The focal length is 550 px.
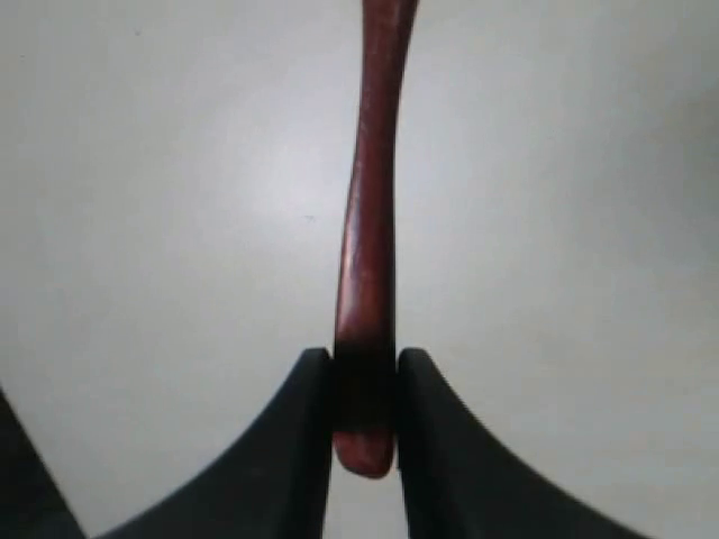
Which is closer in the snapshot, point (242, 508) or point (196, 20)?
point (242, 508)

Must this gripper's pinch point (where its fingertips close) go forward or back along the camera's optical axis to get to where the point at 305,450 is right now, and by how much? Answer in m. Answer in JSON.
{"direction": "back", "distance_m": 0.041}

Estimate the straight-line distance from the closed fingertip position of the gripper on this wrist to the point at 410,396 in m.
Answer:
0.027

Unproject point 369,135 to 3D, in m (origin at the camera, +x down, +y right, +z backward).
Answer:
(-0.021, 0.002, -0.109)

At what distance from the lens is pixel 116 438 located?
37.8 centimetres

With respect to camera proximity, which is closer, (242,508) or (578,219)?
(242,508)

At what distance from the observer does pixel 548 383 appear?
0.217 m

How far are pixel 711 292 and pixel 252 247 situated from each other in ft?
0.611

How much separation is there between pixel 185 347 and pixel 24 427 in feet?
0.708

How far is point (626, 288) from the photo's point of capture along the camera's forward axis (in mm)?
192

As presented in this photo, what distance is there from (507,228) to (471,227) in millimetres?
13

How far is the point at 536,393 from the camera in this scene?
0.221 metres

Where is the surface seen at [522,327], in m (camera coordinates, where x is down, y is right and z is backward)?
(0.032, 0.064, -0.214)

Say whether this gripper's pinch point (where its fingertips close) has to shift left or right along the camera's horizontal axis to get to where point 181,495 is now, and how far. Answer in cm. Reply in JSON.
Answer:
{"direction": "left", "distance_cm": 2.3}

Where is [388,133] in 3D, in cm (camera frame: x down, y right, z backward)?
(-2.2, 0.6, -10.8)

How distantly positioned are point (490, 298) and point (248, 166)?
0.121 m

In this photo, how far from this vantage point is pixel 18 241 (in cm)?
35.4

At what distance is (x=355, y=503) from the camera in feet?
0.950

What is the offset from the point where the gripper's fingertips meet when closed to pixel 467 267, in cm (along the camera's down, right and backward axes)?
(-2.3, 4.1, -9.7)

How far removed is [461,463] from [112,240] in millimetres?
283

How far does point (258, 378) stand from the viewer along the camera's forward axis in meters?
0.294

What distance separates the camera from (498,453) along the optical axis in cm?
7.8

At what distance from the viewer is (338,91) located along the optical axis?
21.8 cm

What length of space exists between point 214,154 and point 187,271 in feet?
0.229

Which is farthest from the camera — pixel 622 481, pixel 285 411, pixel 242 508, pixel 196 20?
pixel 196 20

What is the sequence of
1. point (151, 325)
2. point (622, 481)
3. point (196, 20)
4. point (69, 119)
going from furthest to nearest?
point (151, 325) → point (69, 119) → point (196, 20) → point (622, 481)
